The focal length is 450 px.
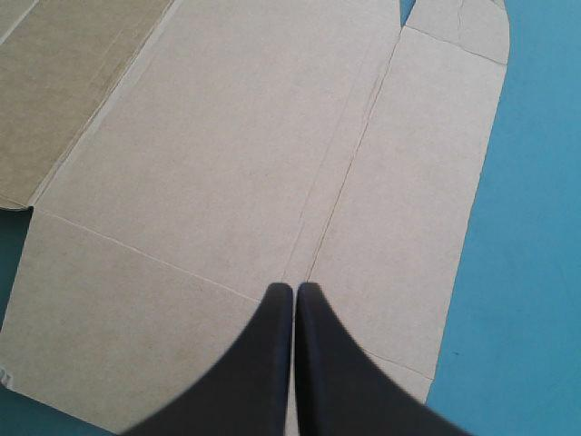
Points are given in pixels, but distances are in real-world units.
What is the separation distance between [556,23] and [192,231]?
0.391 metres

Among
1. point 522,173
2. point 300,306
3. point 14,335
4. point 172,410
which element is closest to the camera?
point 172,410

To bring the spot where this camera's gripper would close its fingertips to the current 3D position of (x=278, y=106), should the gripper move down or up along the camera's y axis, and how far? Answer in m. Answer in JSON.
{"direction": "up", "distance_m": 0.103}

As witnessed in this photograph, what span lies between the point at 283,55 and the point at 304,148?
0.085 m

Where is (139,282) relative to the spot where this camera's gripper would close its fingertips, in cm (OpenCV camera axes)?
(-9.8, 2.3, 16.7)

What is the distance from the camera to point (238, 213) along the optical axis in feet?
1.036

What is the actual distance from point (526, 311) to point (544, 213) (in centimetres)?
8.1

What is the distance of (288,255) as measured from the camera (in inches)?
12.21

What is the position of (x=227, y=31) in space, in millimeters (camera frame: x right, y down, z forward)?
(-51, -136, 370)

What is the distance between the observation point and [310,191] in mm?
330

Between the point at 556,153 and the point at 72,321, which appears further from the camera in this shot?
the point at 556,153

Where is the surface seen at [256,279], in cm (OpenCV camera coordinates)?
(-2.2, 5.5, 30.1)

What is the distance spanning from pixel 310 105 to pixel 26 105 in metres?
0.207

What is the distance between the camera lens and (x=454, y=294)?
0.319 meters

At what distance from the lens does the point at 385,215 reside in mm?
332

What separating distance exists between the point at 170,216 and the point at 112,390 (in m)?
0.111

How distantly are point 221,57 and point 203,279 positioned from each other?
0.178 metres

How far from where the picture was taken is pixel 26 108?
0.323 metres

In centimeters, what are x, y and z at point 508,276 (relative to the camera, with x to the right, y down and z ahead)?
(16.0, 5.8, 33.0)

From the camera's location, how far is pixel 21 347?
0.878ft

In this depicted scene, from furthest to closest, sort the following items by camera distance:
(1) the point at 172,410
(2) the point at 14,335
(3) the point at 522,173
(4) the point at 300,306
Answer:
(3) the point at 522,173 > (2) the point at 14,335 > (4) the point at 300,306 > (1) the point at 172,410

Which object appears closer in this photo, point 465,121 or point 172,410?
point 172,410

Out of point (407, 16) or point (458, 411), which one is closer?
point (458, 411)

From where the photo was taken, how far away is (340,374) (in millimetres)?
77

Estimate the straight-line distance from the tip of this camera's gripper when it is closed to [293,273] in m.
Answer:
0.185

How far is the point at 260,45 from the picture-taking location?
0.370m

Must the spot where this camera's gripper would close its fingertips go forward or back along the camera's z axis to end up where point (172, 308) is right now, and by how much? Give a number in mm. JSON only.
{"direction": "forward", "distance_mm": 165}
